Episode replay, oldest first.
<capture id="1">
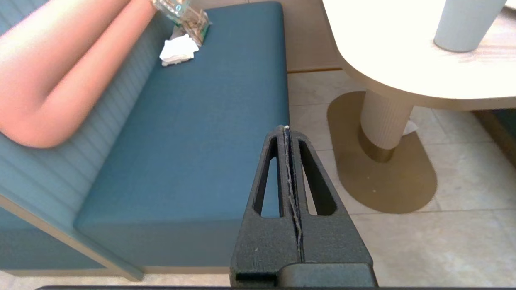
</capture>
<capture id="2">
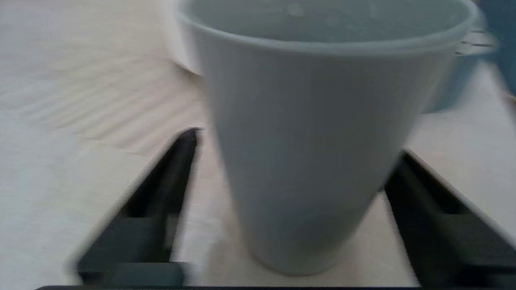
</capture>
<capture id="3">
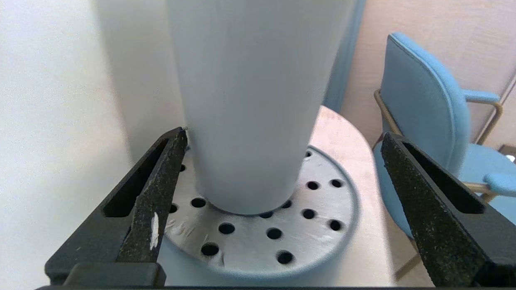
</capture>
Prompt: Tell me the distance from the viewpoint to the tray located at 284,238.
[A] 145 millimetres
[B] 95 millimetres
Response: A

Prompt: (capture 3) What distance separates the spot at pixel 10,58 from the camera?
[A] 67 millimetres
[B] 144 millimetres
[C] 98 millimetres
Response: C

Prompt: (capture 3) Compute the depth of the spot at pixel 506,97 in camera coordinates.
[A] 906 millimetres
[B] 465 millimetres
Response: A

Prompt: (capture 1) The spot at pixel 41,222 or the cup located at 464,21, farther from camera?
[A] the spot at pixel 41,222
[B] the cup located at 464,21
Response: A

